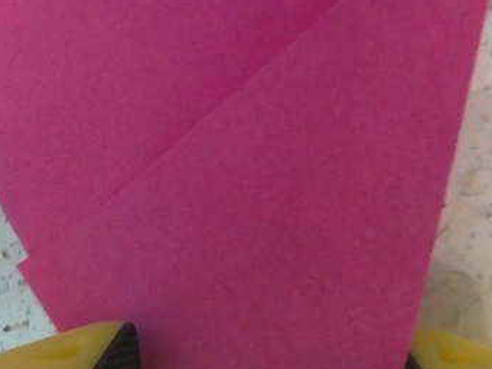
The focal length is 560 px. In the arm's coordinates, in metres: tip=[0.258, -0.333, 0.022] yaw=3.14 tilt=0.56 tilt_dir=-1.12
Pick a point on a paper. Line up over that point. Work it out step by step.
Paper: pixel (221, 59)
Spot straight below the gripper: (257, 350)
Offset right in the image ≈ -0.002 m
Offset up in the image ≈ 0.047 m
Image right, in the arm's axes = (cos(yaw), sin(yaw)) = (cos(3.14), sin(3.14)) = (-1.000, 0.002)
Image up, in the arm's axes = (-sin(yaw), cos(yaw)) = (-0.002, -1.000)
Move = offset right × image right + offset up × image up = -0.002 × (-1.000, 0.002) + 0.047 × (-0.002, -1.000) = (0.002, -0.047) m
Target = tip + move = (0.258, -0.333) + (0.002, -0.047) = (0.260, -0.380) m
Length of the move = √(0.002² + (-0.047)²) = 0.047 m
Lined up already (within 0.02 m)? 0.047 ≥ 0.02, so no
